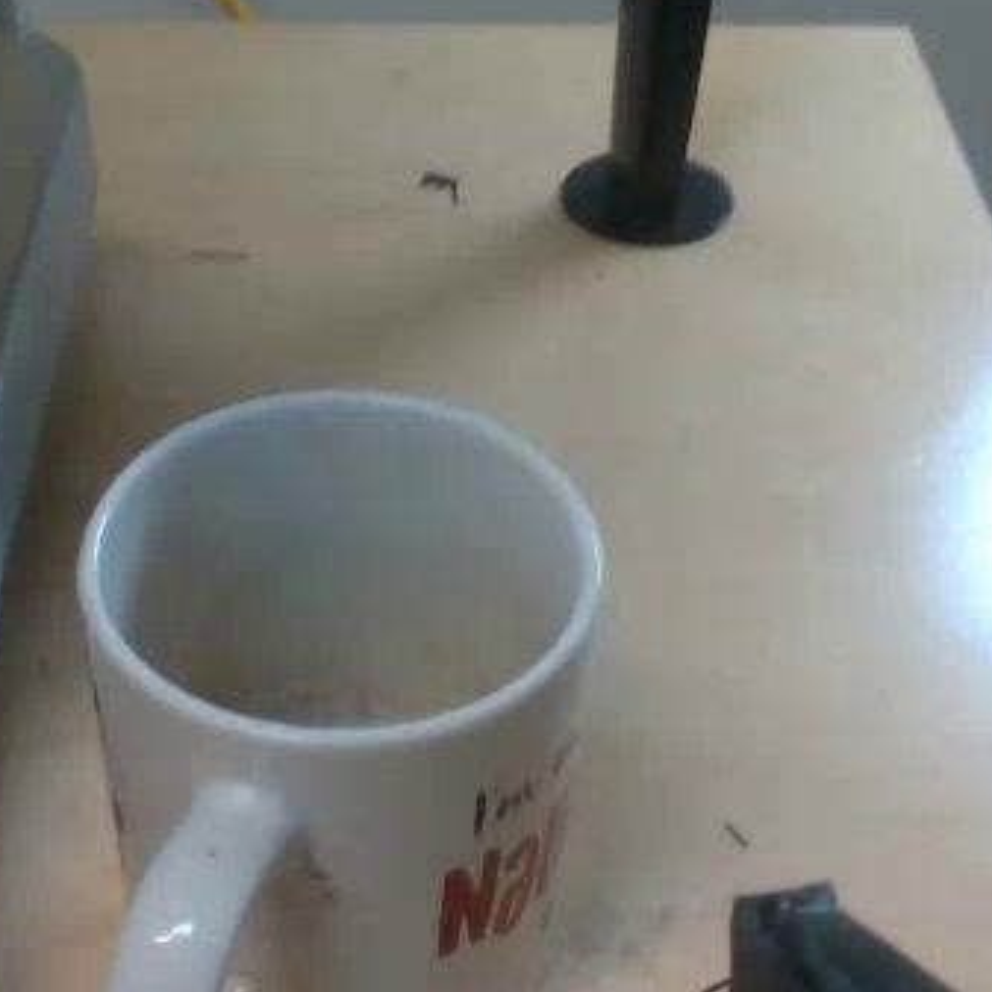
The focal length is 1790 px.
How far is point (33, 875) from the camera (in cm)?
34.9
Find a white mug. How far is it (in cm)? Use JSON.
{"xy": [339, 587], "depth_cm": 32.7}
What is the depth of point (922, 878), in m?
0.350
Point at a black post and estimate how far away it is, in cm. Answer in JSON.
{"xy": [634, 192], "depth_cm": 50.7}
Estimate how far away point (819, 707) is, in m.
0.381
